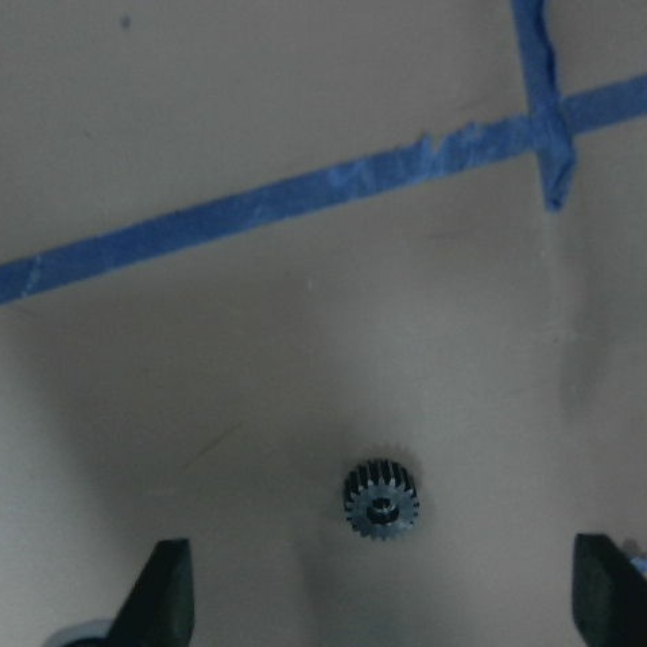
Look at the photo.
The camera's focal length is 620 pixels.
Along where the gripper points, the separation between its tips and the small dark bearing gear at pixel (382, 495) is 21 mm.
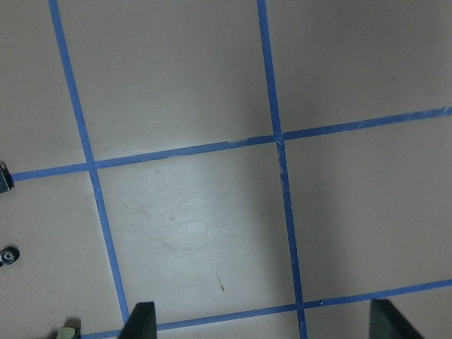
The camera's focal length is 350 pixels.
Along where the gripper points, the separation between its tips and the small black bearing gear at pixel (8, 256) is 292 mm.
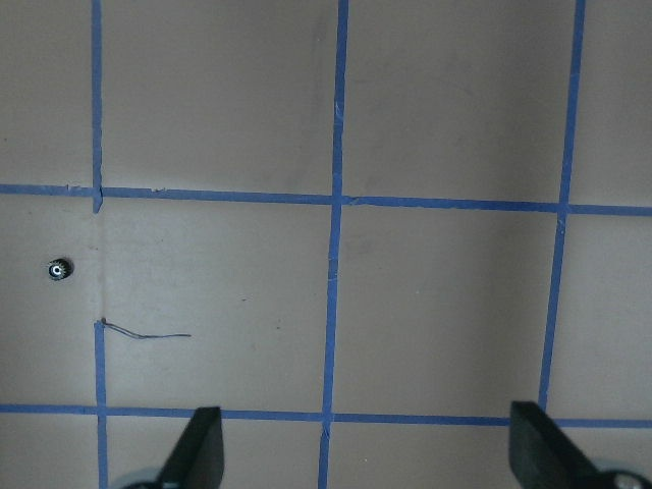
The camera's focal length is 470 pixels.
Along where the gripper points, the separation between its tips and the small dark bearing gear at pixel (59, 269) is 331 mm.
